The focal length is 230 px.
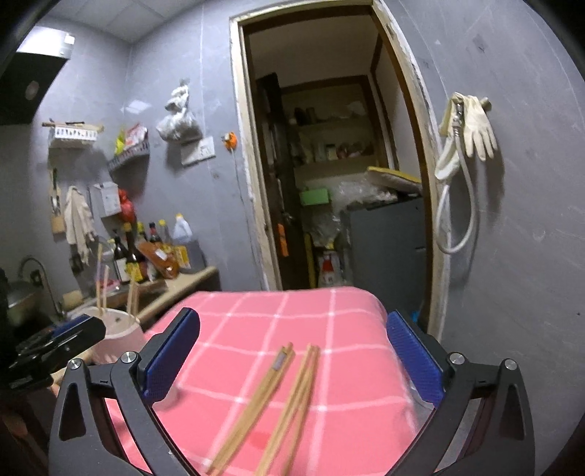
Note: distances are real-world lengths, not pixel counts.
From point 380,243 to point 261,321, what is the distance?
91.0cm

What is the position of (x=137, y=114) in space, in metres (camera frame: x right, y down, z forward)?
(-0.828, -0.705, 0.855)

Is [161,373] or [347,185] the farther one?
[347,185]

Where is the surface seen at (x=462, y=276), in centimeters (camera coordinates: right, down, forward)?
(71.0, 13.1, 71.9)

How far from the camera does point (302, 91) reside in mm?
1848

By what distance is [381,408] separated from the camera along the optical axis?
0.189 metres

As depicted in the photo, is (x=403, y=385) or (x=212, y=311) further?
(x=212, y=311)

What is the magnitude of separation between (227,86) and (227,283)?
865mm

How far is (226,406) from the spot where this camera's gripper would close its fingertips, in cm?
21.2

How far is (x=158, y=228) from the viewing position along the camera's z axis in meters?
0.954

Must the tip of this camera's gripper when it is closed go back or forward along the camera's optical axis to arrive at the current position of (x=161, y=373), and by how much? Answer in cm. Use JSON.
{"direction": "back", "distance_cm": 6.6}

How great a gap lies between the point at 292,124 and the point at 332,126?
38.1 cm

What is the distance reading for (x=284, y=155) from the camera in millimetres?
1547

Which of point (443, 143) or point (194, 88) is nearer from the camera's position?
point (443, 143)

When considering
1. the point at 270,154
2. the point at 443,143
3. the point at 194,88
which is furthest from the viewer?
the point at 270,154

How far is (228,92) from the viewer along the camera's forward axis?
0.762 m

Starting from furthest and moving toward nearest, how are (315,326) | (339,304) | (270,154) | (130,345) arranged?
1. (270,154)
2. (339,304)
3. (315,326)
4. (130,345)

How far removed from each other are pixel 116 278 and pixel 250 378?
0.997 metres

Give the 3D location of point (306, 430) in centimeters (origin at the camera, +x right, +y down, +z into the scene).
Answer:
(1.7, 20.1, 18.1)

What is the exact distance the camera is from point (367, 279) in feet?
3.878

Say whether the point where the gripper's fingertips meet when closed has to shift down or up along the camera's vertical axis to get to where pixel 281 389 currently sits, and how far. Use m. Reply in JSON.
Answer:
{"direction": "down", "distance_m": 0.153}

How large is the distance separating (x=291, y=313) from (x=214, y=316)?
17.0cm

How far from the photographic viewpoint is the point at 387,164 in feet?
5.839

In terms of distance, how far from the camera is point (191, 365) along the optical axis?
0.303m

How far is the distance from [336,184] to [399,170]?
61.7 centimetres

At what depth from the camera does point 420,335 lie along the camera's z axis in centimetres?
7.6

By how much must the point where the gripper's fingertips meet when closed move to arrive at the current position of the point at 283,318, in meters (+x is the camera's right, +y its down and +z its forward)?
(-0.015, 0.106, 0.292)
